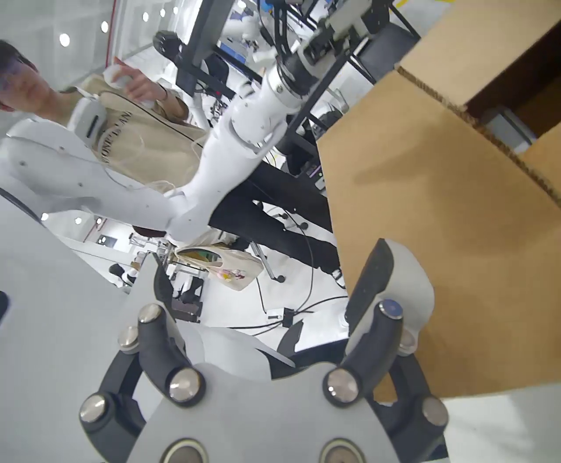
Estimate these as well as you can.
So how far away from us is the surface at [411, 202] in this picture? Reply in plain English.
The distance from the camera to the surface at [411, 202] is 0.146 meters.
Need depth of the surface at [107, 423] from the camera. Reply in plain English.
The surface at [107, 423] lies at roughly 0.056 meters from the camera.
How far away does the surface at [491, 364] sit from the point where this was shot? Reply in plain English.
The distance from the camera to the surface at [491, 364] is 0.086 meters.
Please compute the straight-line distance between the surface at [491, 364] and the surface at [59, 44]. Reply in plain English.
Between the surface at [491, 364] and the surface at [59, 44], the distance is 5.582 meters.
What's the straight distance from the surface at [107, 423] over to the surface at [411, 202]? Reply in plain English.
The Euclidean distance from the surface at [107, 423] to the surface at [411, 202] measures 0.186 meters.
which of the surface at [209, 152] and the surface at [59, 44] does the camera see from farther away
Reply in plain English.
Checking the surface at [209, 152] against the surface at [59, 44], the farther from the camera turns out to be the surface at [59, 44].
